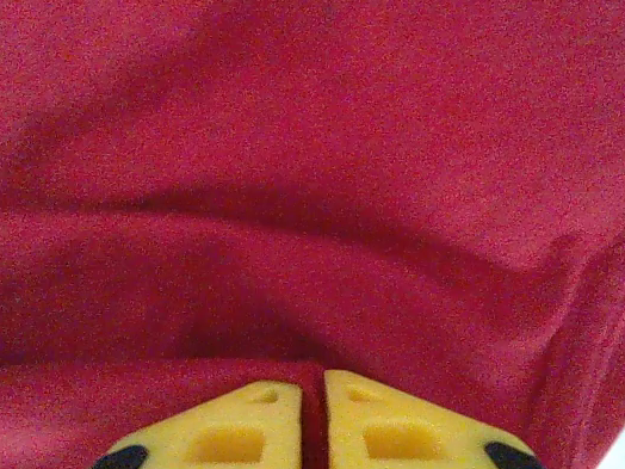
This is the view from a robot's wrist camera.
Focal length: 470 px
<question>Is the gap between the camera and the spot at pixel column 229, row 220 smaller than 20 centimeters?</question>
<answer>yes</answer>
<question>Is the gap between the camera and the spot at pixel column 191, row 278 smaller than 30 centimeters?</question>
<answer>yes</answer>
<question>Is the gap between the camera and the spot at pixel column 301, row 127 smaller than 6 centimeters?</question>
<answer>no</answer>
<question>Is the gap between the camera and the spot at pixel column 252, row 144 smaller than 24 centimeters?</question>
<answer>yes</answer>
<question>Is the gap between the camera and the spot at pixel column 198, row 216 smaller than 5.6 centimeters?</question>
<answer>no</answer>
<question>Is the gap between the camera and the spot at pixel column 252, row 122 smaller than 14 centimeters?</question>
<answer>yes</answer>
